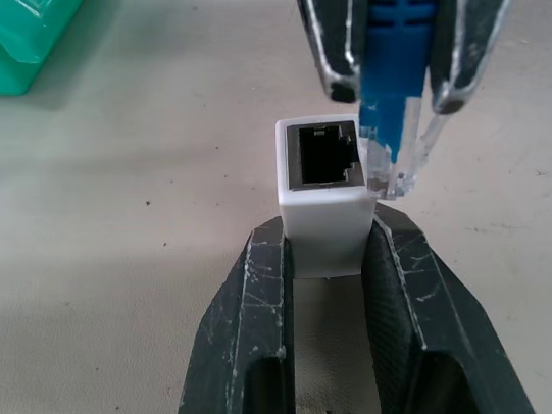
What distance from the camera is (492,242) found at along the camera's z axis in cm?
9.7

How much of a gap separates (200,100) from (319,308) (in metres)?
0.078

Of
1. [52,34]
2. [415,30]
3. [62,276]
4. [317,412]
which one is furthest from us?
[52,34]

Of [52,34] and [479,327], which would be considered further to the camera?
[52,34]

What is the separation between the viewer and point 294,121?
3.49 inches

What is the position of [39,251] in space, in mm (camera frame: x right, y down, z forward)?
(-65, 12, 111)

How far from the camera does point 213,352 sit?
2.39 inches

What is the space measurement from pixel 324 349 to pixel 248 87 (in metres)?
0.086

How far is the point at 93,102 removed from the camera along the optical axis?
0.453 feet

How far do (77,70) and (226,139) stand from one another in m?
0.070

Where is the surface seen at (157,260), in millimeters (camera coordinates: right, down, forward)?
(-31, 14, 105)

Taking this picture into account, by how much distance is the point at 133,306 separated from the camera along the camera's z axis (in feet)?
0.328

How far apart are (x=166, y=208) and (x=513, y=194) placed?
0.093m

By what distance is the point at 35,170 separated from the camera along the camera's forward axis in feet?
0.415

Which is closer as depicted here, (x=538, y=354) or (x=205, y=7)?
(x=538, y=354)

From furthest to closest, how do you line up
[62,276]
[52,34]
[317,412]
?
[52,34]
[62,276]
[317,412]

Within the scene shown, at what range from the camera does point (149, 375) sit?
0.091m

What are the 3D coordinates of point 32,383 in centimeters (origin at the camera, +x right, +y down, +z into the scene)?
(-5.6, 4.1, 9.3)

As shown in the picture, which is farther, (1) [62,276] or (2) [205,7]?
(2) [205,7]

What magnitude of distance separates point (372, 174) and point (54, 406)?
0.086 metres

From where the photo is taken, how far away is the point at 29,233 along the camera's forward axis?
115mm

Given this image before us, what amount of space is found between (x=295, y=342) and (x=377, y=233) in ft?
0.101

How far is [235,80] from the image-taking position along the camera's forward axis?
0.135 metres
